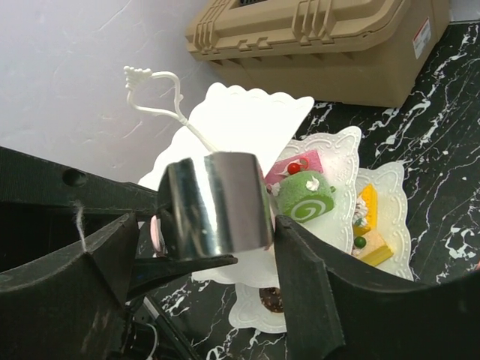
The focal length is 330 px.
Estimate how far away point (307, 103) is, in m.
0.27
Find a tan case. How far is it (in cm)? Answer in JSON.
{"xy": [334, 50], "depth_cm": 45.5}
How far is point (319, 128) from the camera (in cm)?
61.2
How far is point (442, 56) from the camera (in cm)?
53.6
